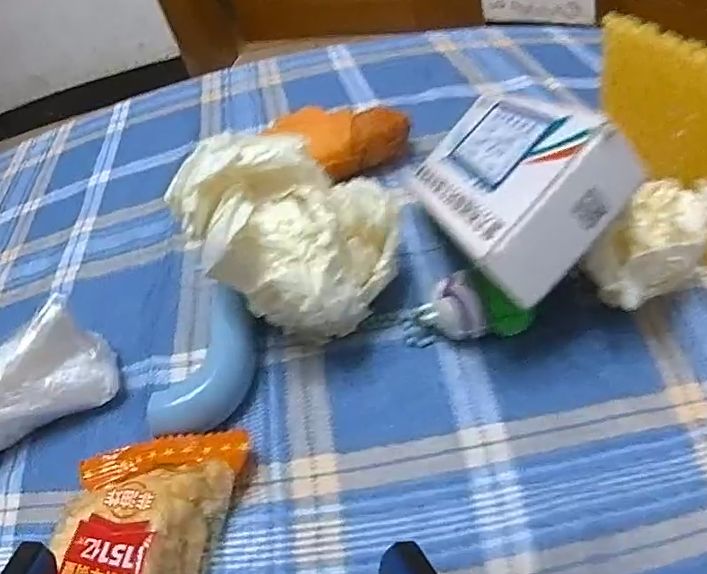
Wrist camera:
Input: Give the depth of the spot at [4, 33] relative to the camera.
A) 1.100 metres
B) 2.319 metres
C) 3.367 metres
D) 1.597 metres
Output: D
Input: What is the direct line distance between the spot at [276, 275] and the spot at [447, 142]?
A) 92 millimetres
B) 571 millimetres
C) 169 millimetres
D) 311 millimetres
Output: A
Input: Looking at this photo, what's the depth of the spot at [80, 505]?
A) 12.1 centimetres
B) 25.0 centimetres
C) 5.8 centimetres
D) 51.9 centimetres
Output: A
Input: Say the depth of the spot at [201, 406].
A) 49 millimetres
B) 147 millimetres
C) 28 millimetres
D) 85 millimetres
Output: B
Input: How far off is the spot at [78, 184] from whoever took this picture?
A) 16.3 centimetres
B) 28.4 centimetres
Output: B
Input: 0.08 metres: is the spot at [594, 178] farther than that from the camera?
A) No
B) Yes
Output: B
